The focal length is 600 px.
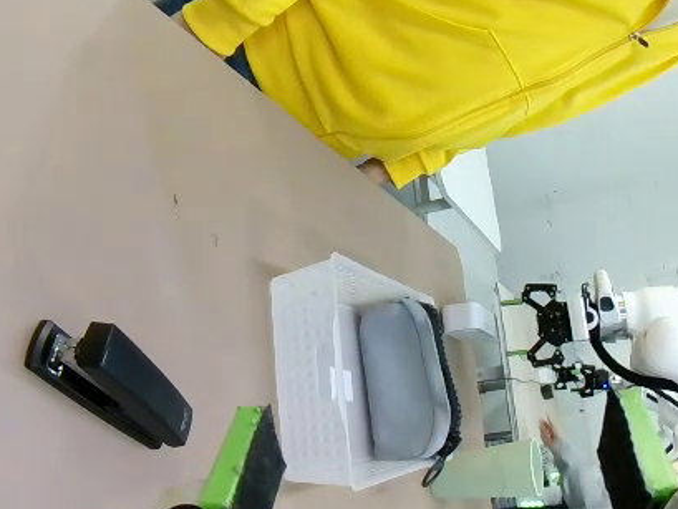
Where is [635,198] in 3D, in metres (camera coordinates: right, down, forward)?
(1.713, -0.319, 3.186)

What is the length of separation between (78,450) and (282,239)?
0.326 metres

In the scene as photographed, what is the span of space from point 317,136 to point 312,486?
17.25 inches

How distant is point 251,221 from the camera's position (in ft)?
1.867

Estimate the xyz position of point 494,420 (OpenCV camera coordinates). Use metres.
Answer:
(0.485, 0.529, 1.814)

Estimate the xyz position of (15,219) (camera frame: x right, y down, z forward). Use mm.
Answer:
(-197, -19, 331)

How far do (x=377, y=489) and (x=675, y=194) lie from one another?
122.18 inches

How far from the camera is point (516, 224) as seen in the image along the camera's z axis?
11.422 feet

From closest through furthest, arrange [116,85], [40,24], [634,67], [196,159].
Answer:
[40,24] < [116,85] < [196,159] < [634,67]

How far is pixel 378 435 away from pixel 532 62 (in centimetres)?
45.8

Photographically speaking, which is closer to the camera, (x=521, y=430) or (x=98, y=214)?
(x=98, y=214)

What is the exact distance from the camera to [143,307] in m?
0.422

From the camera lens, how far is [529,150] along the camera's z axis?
3070 millimetres

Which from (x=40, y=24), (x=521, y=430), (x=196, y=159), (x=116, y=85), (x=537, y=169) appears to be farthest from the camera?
(x=537, y=169)

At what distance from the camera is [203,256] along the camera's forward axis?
49.5cm

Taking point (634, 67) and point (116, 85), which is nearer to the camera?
point (116, 85)

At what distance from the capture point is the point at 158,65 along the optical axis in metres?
0.480

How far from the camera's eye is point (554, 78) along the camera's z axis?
0.658 metres

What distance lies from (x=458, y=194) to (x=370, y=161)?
19.71 inches

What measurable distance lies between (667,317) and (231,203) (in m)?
0.766

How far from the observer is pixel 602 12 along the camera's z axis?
567 mm

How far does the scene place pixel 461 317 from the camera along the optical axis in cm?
103.5

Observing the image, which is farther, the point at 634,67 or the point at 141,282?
the point at 634,67
